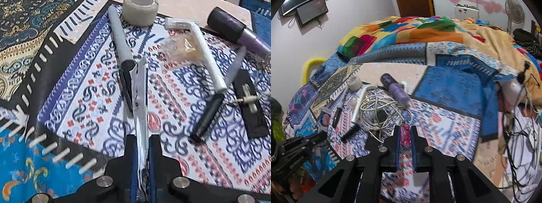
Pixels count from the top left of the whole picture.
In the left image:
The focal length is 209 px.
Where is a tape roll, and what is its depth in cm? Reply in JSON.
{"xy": [139, 8], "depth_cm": 18.9}
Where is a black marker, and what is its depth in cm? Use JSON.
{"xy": [121, 53], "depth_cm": 17.4}
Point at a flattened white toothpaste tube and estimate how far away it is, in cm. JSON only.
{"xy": [141, 90], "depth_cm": 14.3}
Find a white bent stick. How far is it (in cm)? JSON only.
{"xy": [205, 53], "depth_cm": 17.0}
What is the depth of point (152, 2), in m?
0.197
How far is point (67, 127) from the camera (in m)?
0.135
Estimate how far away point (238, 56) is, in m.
0.201
